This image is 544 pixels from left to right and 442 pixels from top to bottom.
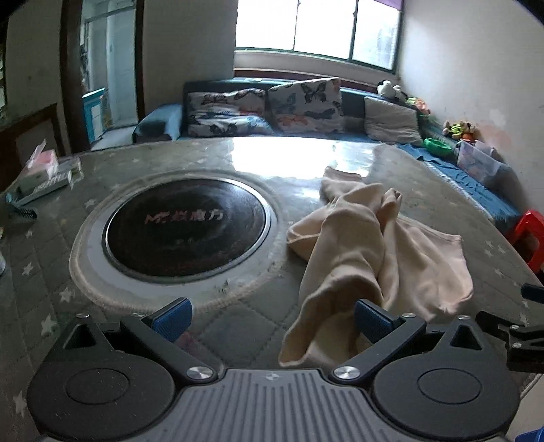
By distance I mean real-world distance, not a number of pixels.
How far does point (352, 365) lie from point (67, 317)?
0.27 meters

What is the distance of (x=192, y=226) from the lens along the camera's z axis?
32.0cm

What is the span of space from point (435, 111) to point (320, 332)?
3002mm

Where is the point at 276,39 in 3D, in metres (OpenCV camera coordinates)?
(0.075, -2.305, 2.178)

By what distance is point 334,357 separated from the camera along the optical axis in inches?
6.29

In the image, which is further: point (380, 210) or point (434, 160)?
point (434, 160)

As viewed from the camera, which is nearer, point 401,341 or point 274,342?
point 401,341

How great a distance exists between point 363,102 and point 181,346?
245.2 centimetres

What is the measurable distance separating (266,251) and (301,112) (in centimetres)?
192.3

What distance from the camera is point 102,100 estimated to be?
2.52m

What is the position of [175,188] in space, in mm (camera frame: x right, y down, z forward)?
(-160, -89, 401)

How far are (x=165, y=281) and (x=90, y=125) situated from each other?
297.5 cm

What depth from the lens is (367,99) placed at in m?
1.93

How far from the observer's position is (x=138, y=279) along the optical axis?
9.44 inches

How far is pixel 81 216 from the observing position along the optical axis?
32.8 cm

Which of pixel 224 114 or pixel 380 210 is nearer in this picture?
pixel 380 210

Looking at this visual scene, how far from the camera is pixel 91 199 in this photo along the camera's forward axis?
0.37 metres

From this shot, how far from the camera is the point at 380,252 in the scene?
0.735 feet

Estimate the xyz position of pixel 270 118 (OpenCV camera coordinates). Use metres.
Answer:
(0.004, -1.014, 1.909)

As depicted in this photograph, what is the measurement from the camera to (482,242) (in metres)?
0.34

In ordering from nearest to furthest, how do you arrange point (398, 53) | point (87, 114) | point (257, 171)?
1. point (257, 171)
2. point (87, 114)
3. point (398, 53)

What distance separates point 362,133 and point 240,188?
211.0 centimetres

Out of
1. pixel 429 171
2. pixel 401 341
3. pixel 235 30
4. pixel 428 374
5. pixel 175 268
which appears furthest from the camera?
pixel 235 30
